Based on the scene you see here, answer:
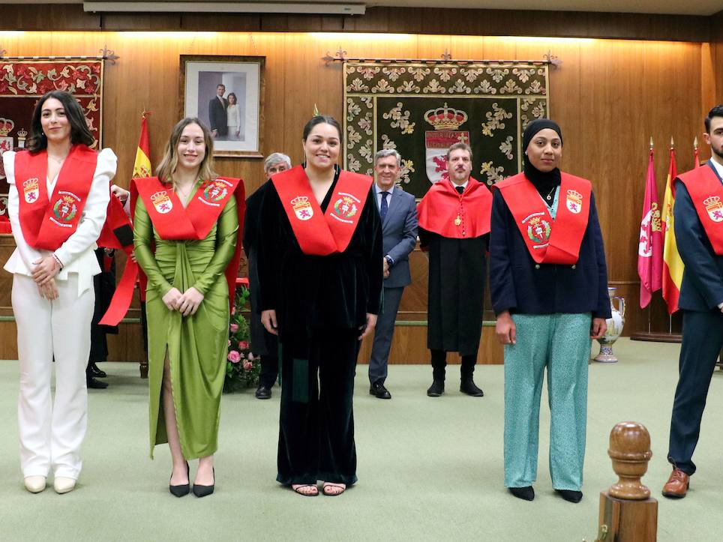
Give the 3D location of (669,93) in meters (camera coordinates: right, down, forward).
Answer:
(3.45, -2.00, 9.85)

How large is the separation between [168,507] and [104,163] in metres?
1.31

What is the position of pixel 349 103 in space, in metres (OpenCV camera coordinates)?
(-0.13, -1.82, 9.33)

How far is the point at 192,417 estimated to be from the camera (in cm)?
317

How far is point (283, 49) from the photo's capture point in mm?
9380

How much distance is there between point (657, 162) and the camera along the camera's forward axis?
977 centimetres

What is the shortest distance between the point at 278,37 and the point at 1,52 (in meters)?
3.01

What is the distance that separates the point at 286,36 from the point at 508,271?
6.80 m

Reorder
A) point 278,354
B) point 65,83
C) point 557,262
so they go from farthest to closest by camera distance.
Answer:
point 65,83 → point 278,354 → point 557,262

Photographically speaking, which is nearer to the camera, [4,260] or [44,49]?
[4,260]

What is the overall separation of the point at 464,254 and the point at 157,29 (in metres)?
5.20

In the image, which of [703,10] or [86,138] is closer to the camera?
[86,138]

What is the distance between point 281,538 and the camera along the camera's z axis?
8.84ft

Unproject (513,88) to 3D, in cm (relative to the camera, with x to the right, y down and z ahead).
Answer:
(166, -201, 951)

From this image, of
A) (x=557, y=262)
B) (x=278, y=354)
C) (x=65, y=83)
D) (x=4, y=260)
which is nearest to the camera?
(x=557, y=262)

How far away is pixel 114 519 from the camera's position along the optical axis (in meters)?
2.84

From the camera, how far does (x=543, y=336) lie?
128 inches

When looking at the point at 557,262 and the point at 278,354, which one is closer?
the point at 557,262

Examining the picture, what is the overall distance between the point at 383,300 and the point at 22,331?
2.95 meters

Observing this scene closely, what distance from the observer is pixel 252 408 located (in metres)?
5.06

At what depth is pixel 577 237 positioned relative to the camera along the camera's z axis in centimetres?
320

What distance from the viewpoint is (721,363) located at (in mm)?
7169

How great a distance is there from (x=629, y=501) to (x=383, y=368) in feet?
13.7
